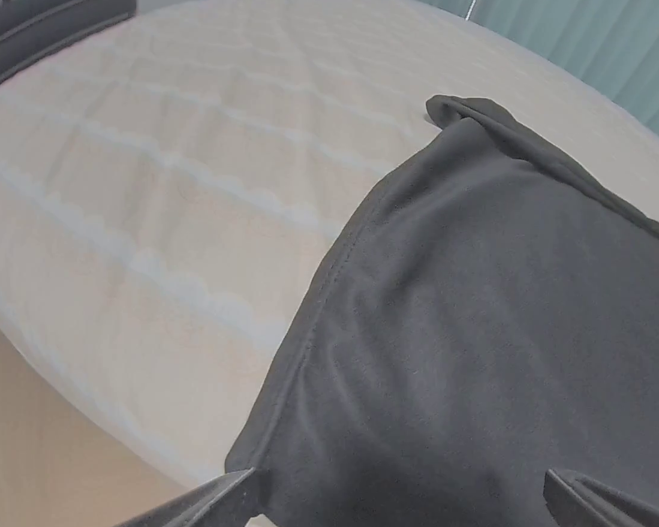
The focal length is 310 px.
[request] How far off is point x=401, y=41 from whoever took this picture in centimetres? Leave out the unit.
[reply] 49.3
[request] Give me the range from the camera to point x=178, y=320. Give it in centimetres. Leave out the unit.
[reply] 14.8
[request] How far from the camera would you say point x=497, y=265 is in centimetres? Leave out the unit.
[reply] 18.7
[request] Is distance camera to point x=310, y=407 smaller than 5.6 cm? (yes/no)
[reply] No
